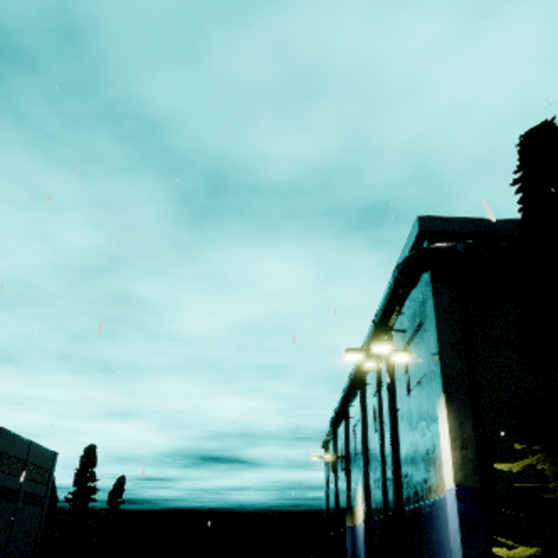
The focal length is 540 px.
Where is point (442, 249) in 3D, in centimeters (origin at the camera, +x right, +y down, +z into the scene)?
(666, -111, 2108)

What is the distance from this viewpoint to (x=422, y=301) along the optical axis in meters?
24.7

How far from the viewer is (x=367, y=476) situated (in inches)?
1458

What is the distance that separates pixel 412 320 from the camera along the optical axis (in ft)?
86.9

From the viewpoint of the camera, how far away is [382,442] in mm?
18400

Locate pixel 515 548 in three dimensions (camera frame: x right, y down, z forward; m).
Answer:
(6.38, 7.26, 13.83)

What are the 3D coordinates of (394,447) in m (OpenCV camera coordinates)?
(6.30, 9.13, 28.24)

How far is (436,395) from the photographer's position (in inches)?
801

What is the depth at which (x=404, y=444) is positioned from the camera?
27357mm

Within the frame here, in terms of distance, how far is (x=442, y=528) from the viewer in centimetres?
2051

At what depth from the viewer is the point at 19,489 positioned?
64.5 m

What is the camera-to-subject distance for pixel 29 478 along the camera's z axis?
221 feet
